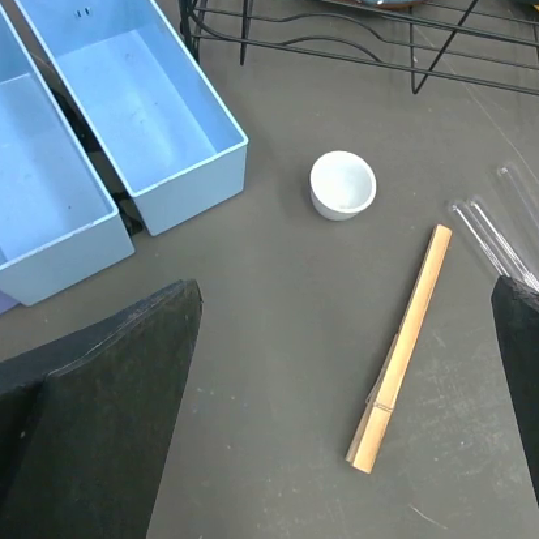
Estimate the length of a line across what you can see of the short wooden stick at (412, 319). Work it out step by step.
True size: about 17.8 cm
Edges: (356, 469), (447, 227)
Apparent size = sqrt((447 - 356)^2 + (469 - 227)^2) = 259 px
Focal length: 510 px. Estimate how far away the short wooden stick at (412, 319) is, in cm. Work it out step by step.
Depth = focal length * true size / apparent size = 510 * 17.8 / 259 = 35.1 cm
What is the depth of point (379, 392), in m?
0.323
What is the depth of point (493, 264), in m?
0.388
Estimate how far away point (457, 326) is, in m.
0.365
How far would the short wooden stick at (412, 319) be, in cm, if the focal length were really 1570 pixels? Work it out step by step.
Depth = focal length * true size / apparent size = 1570 * 17.8 / 259 = 107.9 cm
